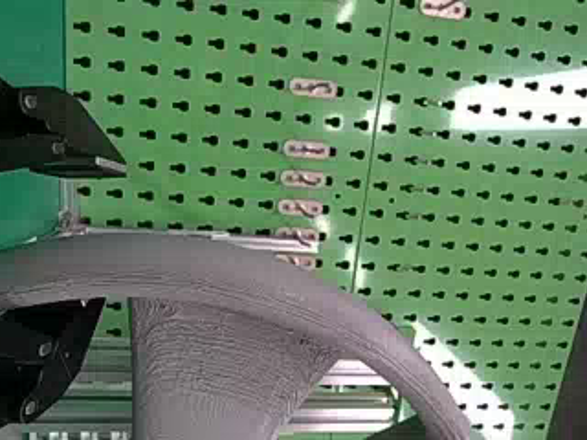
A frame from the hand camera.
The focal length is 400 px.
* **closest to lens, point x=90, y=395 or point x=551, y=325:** point x=90, y=395
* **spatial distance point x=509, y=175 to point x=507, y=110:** 4.6in
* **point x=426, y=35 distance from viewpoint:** 26.1in
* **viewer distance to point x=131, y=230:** 26.1in
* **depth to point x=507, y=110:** 28.1in
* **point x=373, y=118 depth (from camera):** 26.8in
